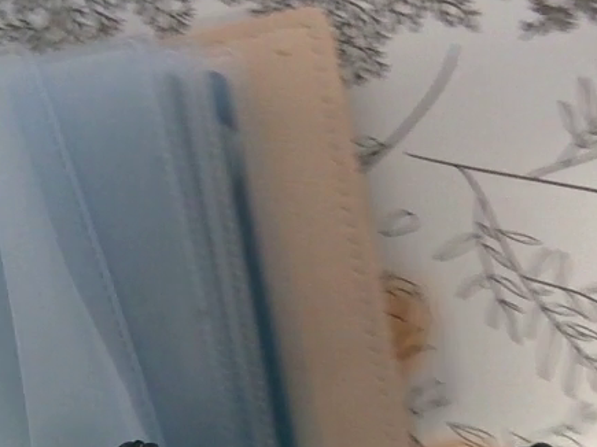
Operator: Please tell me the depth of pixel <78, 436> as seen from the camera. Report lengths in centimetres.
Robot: Close to 10.5 cm.
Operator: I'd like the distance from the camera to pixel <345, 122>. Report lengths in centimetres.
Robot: The depth is 11.5 cm.
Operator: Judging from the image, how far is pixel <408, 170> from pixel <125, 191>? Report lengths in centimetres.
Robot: It's about 5.3 cm.
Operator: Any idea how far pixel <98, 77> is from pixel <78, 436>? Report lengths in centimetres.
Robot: About 6.2 cm, straight-line.
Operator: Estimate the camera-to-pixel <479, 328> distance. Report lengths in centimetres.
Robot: 11.5 cm.
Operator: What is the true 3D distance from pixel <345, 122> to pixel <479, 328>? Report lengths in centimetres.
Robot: Roughly 4.8 cm in a straight line.
